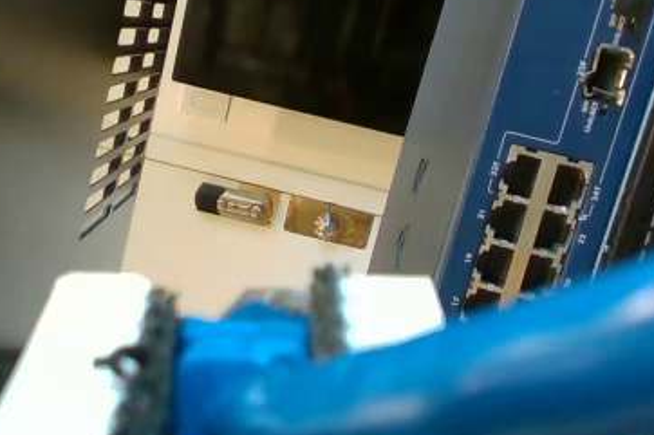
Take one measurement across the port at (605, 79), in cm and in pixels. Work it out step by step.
True size ≈ 1.6 cm
Opposite edges: (601, 100), (613, 45)
Size in pixels = √((613 - 601)² + (100 - 45)²) = 56 px
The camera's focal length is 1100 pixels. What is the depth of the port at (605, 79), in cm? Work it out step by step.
Distance = focal length × true size / size in pixels = 1100 × 1.6 / 56 = 31.4 cm
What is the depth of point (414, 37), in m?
2.704
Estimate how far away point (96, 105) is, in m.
0.515
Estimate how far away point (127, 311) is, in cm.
9.8
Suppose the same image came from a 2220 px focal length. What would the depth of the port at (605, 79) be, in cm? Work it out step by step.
Distance = focal length × true size / size in pixels = 2220 × 1.6 / 56 = 63.4 cm
